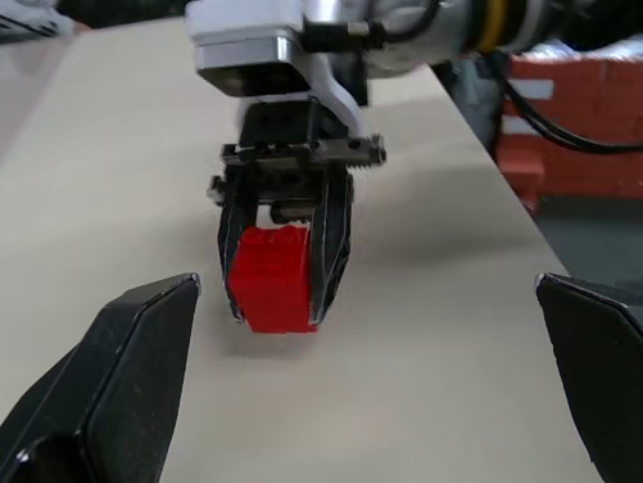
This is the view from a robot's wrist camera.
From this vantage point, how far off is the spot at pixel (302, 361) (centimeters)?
23.5
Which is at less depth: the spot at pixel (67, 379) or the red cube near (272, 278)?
spot at pixel (67, 379)
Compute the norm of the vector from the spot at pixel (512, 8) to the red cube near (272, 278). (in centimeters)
19.9
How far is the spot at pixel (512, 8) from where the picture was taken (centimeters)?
27.5
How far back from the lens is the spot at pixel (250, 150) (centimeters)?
23.2
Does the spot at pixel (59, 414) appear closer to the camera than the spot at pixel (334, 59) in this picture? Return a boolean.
true
